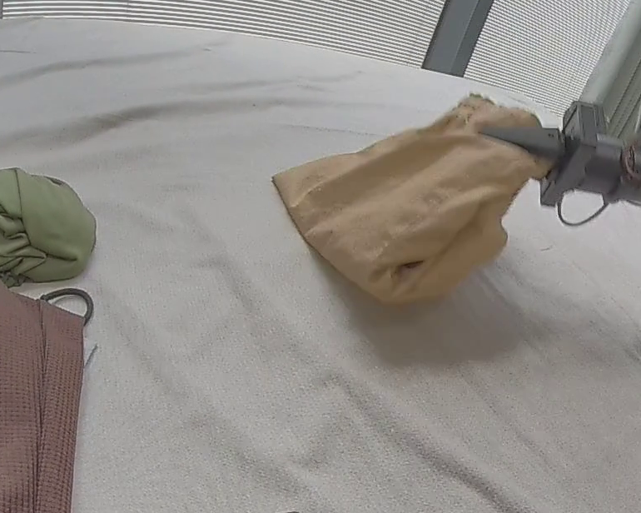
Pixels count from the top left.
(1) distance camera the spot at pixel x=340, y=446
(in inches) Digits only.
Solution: 9.6
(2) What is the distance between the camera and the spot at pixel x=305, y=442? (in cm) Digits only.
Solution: 24.4
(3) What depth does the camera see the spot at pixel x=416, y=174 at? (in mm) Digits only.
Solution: 379
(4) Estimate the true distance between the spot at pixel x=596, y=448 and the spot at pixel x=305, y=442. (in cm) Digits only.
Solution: 21.1
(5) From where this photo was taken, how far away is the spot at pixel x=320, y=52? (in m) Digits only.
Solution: 1.134
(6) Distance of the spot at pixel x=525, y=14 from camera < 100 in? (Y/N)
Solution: Y
